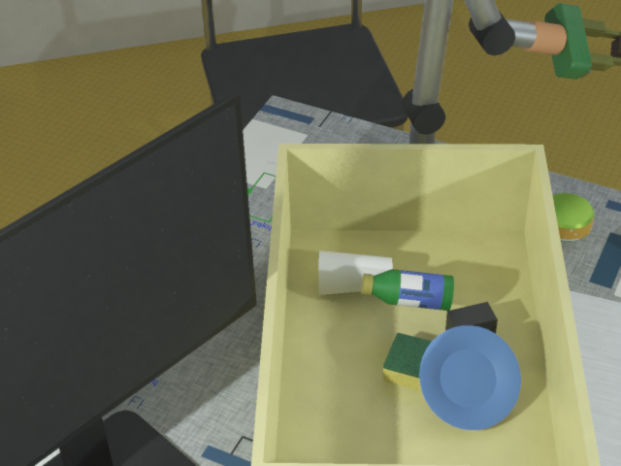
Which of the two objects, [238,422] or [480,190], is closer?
[238,422]

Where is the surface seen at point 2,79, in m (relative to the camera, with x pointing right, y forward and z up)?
(-0.966, 3.662, 0.482)

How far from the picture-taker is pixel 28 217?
3.895 feet

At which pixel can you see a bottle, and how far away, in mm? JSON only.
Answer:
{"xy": [410, 288], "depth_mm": 1655}

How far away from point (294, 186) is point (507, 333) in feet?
1.306

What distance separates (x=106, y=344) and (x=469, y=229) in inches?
27.96

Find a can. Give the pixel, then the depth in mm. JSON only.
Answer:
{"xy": [572, 216], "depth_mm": 1841}

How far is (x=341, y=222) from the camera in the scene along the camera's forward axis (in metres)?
1.867

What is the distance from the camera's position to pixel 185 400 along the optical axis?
1.635 metres

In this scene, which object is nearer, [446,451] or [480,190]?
[446,451]

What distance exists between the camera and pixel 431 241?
1.855 metres

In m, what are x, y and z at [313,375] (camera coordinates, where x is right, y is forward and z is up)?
(0.005, 1.659, -0.202)

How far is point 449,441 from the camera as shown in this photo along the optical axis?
157.0 centimetres

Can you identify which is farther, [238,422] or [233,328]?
[233,328]

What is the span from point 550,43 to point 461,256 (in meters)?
0.363

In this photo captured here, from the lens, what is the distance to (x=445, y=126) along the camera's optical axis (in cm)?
343.5

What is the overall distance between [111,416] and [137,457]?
0.267 feet

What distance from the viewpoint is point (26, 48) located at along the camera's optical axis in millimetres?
3689

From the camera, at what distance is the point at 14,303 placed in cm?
123.0
